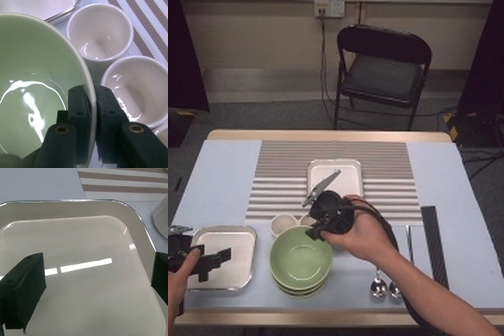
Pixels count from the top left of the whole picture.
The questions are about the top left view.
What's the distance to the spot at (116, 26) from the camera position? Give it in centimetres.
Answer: about 18.8 cm
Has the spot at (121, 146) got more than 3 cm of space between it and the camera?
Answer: yep
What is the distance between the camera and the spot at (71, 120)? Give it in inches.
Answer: about 2.9 in
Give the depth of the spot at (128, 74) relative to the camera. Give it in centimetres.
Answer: about 18.5 cm
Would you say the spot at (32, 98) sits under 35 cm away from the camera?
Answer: yep
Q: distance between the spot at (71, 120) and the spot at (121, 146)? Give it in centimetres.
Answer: about 2.3 cm
